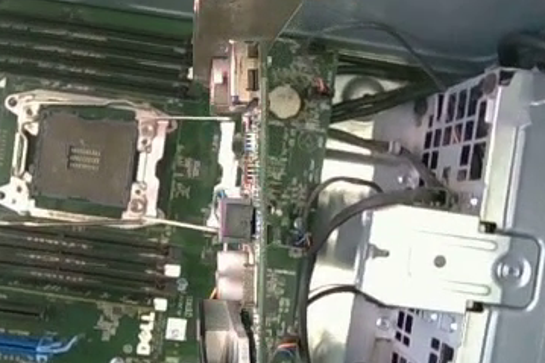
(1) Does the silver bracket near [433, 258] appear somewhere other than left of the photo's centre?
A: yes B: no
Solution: A
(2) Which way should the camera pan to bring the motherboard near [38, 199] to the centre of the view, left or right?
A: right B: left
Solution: B
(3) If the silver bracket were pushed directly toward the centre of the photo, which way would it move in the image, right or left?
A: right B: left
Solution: B
